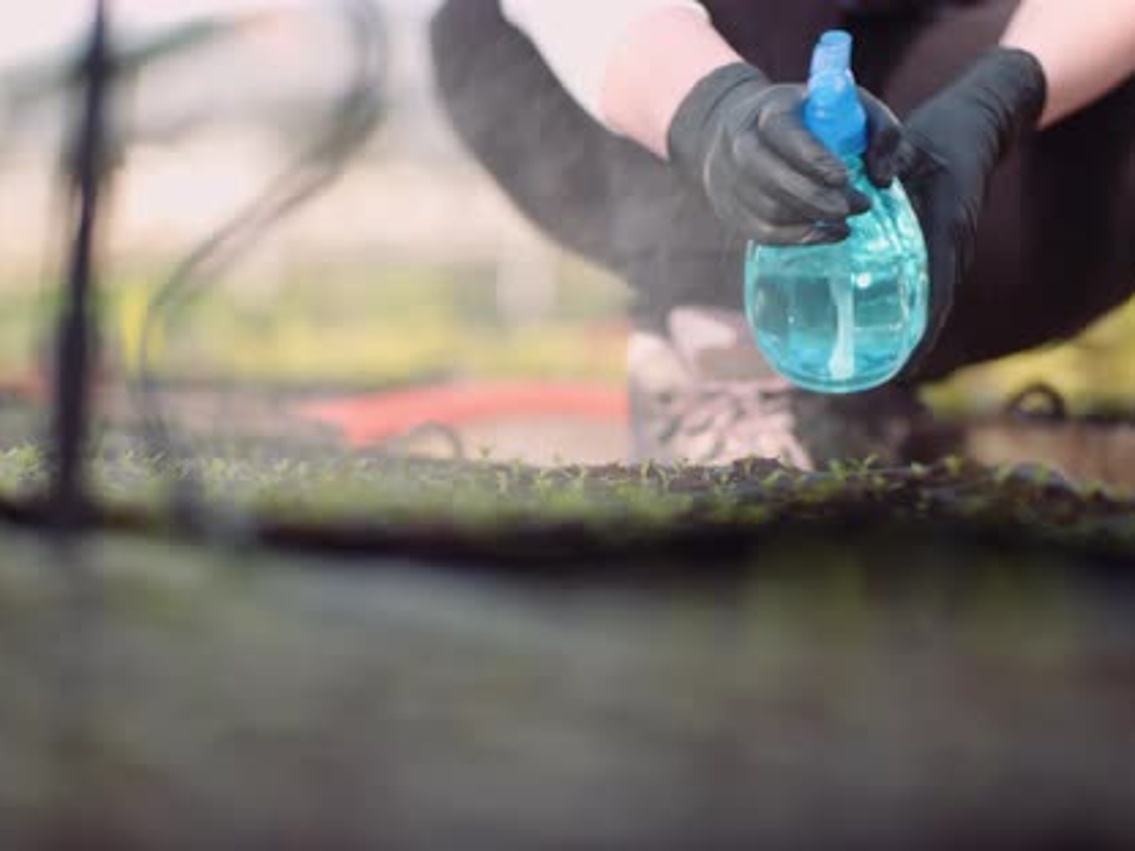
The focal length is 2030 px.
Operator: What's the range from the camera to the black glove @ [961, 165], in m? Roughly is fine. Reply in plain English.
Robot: Roughly 1.01 meters.
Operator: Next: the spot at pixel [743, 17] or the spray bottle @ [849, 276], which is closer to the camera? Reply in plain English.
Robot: The spray bottle @ [849, 276] sits closer.
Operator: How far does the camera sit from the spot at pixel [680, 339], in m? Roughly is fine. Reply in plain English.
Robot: Around 1.30 meters.
